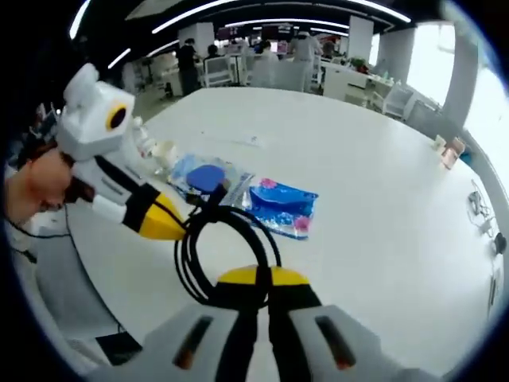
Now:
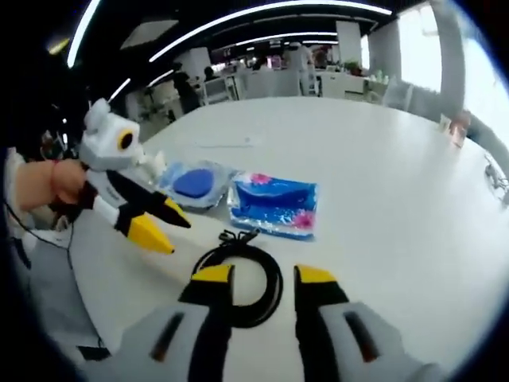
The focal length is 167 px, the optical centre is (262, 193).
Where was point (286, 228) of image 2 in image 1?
[288, 229]
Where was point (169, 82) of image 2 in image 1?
[169, 54]
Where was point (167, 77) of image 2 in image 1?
[168, 49]
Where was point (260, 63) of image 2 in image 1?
[265, 45]
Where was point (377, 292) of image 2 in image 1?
[350, 285]
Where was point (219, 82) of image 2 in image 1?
[221, 60]
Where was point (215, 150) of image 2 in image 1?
[224, 145]
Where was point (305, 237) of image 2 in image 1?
[302, 238]
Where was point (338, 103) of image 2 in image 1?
[342, 106]
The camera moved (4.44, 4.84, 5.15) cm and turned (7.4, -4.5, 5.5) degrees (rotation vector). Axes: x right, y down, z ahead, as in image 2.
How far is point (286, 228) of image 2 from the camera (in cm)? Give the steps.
In image 1: (288, 229)
Lens distortion: small
Corrected for the turn = (288, 229) rotated by (-7.4, 4.5, -5.5) degrees = (307, 250)
Parallax in y = 250 - 228 = 22 px
Pixels from centre = 250 - 193 = 57 px
Depth = (focal length × move down - pixels from centre × move ahead) / parallax = (167 × 4.84 - 57 × 5.15) / 22 = (808.28 - 293.55) / 22 = 514.73 / 22 = 23.4 cm
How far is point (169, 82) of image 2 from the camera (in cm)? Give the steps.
In image 1: (169, 54)
Lens distortion: too large to triangulate
Depth by eye ≈ 398.1 cm
